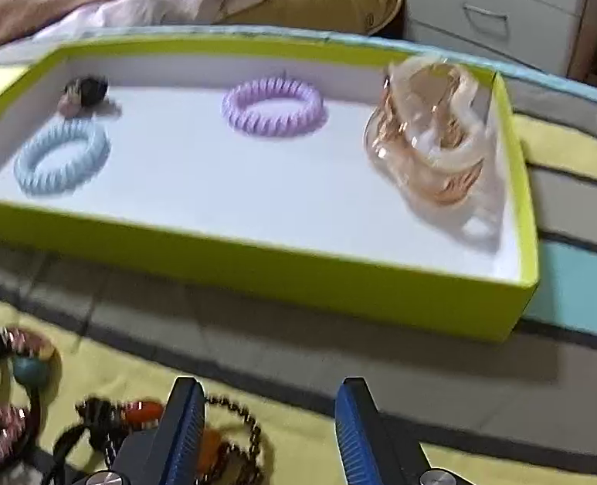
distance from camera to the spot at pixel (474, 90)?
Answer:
~20.9 cm
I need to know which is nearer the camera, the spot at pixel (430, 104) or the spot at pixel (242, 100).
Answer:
The spot at pixel (430, 104)
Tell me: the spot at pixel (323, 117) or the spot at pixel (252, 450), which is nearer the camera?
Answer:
The spot at pixel (252, 450)
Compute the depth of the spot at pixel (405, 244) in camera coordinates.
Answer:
~18.9 cm
